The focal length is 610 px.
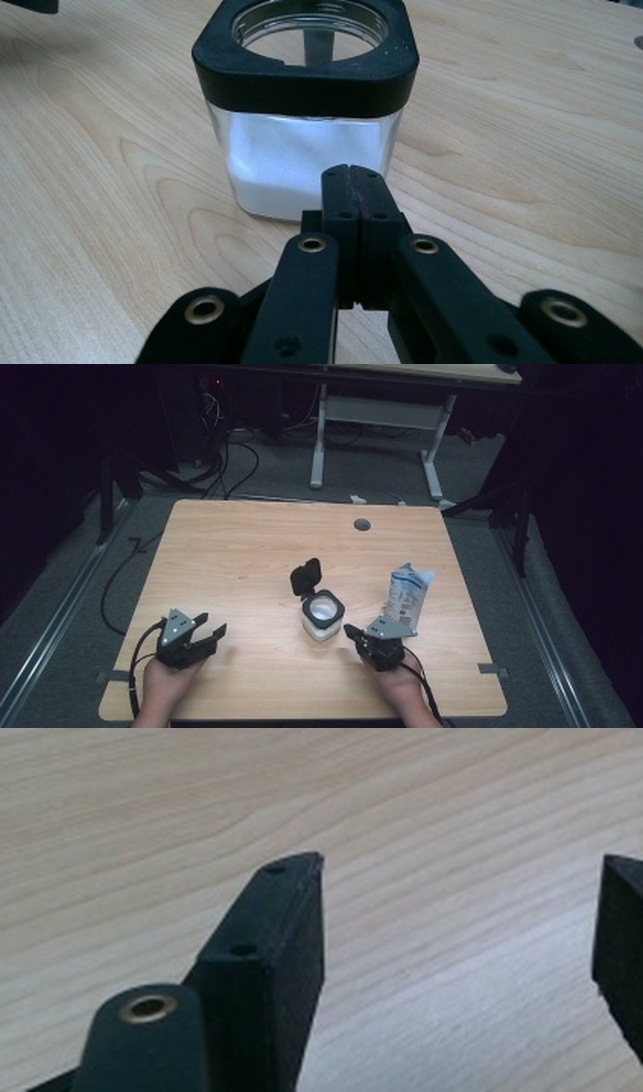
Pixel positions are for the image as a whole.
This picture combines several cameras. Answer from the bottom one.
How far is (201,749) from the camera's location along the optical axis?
0.212m

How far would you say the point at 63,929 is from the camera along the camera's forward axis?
0.168m

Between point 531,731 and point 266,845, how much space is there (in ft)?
0.343

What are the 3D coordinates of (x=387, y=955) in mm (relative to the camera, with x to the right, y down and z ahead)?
(17, 11, 154)

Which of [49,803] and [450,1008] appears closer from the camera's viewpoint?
[450,1008]

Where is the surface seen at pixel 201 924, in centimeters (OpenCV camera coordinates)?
(-3.0, 0.3, 16.5)

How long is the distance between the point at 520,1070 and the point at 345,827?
87 mm

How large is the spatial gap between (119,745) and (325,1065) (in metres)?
0.138

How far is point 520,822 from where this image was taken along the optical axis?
180mm

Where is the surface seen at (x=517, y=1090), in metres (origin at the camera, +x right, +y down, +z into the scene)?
(0.042, 0.039, 0.130)

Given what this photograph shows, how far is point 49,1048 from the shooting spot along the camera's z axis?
145 mm

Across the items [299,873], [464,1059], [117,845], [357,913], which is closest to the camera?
[299,873]

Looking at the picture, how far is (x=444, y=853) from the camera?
0.174m

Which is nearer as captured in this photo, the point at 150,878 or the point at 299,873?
the point at 299,873

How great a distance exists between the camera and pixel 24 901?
174 millimetres

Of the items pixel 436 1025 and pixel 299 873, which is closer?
pixel 299 873

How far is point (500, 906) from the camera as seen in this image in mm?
161

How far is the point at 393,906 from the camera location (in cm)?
16.3

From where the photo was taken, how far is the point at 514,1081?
13.1 cm

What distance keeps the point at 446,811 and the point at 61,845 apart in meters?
0.114

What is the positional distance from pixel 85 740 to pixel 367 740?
9.7 cm

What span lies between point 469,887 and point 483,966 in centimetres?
2.6

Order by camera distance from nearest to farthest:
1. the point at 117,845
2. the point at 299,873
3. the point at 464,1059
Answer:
the point at 299,873, the point at 464,1059, the point at 117,845
